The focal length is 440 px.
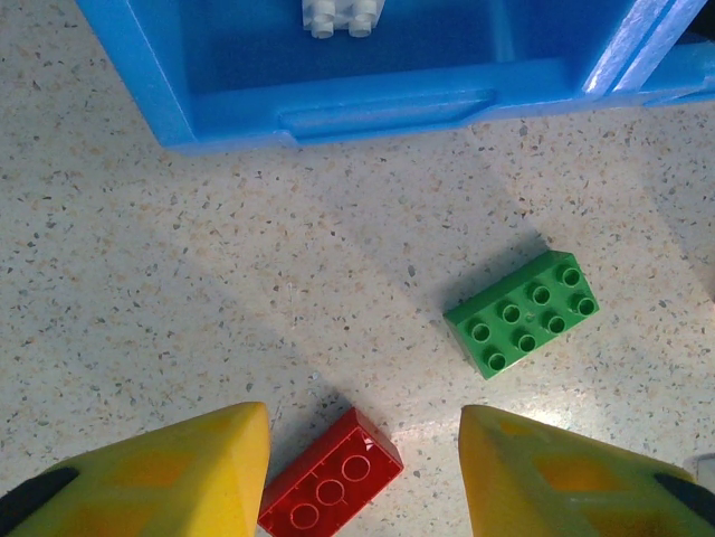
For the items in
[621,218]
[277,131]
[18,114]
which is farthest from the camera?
[621,218]

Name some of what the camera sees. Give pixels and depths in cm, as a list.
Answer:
- red lego [331,487]: 19.6 cm
- green lego [521,314]: 19.4 cm

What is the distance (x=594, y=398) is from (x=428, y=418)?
91 millimetres

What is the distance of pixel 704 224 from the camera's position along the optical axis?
22.3 centimetres

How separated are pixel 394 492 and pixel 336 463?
0.048 metres

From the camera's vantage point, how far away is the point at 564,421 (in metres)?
0.228

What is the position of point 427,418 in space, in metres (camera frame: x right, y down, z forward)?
(0.035, 0.076, 0.219)

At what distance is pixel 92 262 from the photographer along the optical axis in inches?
7.55

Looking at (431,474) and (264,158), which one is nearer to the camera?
(264,158)

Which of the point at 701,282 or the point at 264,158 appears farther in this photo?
the point at 701,282

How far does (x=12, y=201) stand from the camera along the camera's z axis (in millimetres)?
185

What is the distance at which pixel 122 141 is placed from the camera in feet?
0.614

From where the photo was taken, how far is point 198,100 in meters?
0.136

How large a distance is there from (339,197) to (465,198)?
0.198ft

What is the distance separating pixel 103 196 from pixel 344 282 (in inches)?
4.46

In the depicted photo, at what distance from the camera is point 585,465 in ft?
0.223

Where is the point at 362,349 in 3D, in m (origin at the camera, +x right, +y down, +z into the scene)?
(0.002, 0.039, 0.211)

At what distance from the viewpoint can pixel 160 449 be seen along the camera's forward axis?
7.0 cm
